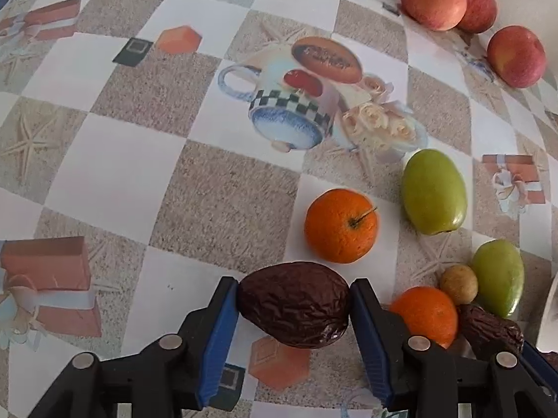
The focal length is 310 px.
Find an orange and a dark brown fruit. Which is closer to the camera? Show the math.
Orange: pixel (341, 221), depth ≈ 13.6 cm
Dark brown fruit: pixel (298, 303), depth ≈ 10.4 cm
Depths: 10.4 < 13.6
Closer: dark brown fruit
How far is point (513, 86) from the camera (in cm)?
27.5
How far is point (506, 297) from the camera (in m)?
0.149
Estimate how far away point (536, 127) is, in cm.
26.3
